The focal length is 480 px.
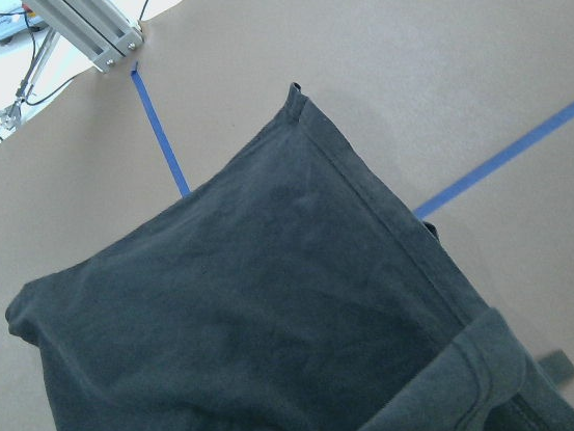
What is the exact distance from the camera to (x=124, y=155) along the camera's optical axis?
52.3 centimetres

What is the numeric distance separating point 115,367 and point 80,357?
0.04 m

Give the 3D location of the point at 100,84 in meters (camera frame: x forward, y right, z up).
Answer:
(0.583, -0.225, 0.158)

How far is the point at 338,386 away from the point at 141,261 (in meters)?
0.22

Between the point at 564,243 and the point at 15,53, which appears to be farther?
the point at 15,53

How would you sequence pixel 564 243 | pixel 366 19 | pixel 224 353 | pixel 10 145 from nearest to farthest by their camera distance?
pixel 564 243
pixel 224 353
pixel 366 19
pixel 10 145

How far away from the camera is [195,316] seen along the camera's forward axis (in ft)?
1.33

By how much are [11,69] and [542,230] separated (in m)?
0.92

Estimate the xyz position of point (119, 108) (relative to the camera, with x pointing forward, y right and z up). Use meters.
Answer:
(0.552, -0.191, 0.122)

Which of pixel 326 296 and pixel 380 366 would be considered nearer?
pixel 380 366

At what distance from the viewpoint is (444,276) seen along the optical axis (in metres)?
0.33

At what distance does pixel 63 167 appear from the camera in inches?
21.85

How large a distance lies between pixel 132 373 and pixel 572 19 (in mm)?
459

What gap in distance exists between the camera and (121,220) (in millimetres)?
490

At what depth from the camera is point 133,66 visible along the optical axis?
566mm

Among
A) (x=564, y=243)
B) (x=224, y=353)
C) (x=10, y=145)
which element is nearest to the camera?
(x=564, y=243)

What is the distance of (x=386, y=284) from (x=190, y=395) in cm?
17.8

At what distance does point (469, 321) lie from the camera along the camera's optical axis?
1.019 feet

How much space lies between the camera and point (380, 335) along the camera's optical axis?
0.33m

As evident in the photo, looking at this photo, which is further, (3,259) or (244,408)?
(3,259)

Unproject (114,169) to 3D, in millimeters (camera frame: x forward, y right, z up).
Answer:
(521, -185, 49)

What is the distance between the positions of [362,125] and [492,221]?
5.44 inches

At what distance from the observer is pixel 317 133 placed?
1.349 ft
